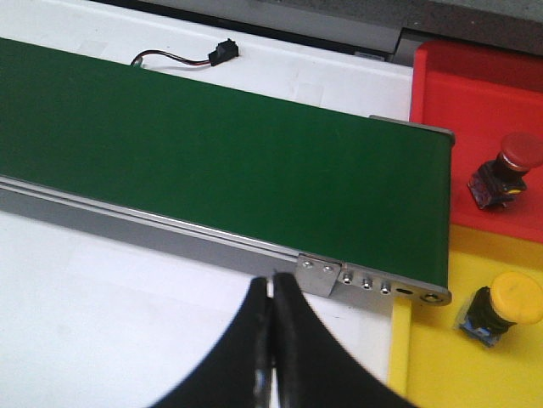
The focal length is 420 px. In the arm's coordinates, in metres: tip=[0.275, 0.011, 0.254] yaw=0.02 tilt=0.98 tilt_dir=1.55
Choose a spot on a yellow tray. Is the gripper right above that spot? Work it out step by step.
Yellow tray: pixel (441, 366)
Where the gripper would land: below the picture
Error right in the picture ≈ 0.145 m
Error up in the picture ≈ 0.041 m
Picture right, in the arm's axes = (cos(yaw), sin(yaw)) = (cos(0.02), sin(0.02)) = (1.000, 0.020)
Picture up, in the arm's axes = (-sin(yaw), cos(yaw)) = (-0.020, 1.000)
Move = error right × picture right + error up × picture up = 0.145 × (1.000, 0.020) + 0.041 × (-0.020, 1.000) = (0.144, 0.044) m
Goal = tip + move = (0.275, 0.011) + (0.144, 0.044) = (0.419, 0.055) m
Length of the move = √(0.144² + 0.044²) = 0.151 m
Lined up (within 0.02 m)? 0.151 ≥ 0.02, so no
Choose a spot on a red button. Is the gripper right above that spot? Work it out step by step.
Red button: pixel (508, 167)
Where the gripper would land: below the picture
Error right in the picture ≈ 0.216 m
Error up in the picture ≈ 0.191 m
Picture right, in the arm's axes = (cos(yaw), sin(yaw)) = (cos(0.02), sin(0.02)) = (1.000, 0.020)
Picture up, in the arm's axes = (-sin(yaw), cos(yaw)) = (-0.020, 1.000)
Move = error right × picture right + error up × picture up = 0.216 × (1.000, 0.020) + 0.191 × (-0.020, 1.000) = (0.212, 0.195) m
Goal = tip + move = (0.275, 0.011) + (0.212, 0.195) = (0.487, 0.206) m
Length of the move = √(0.212² + 0.195²) = 0.288 m
Lined up (within 0.02 m)? 0.288 ≥ 0.02, so no
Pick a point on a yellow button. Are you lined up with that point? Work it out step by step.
Yellow button: pixel (503, 308)
Where the gripper would land: below the picture
Error right in the picture ≈ 0.166 m
Error up in the picture ≈ 0.062 m
Picture right, in the arm's axes = (cos(yaw), sin(yaw)) = (cos(0.02), sin(0.02)) = (1.000, 0.020)
Picture up, in the arm's axes = (-sin(yaw), cos(yaw)) = (-0.020, 1.000)
Move = error right × picture right + error up × picture up = 0.166 × (1.000, 0.020) + 0.062 × (-0.020, 1.000) = (0.165, 0.065) m
Goal = tip + move = (0.275, 0.011) + (0.165, 0.065) = (0.440, 0.076) m
Length of the move = √(0.165² + 0.065²) = 0.177 m
Lined up (within 0.02 m)? 0.177 ≥ 0.02, so no
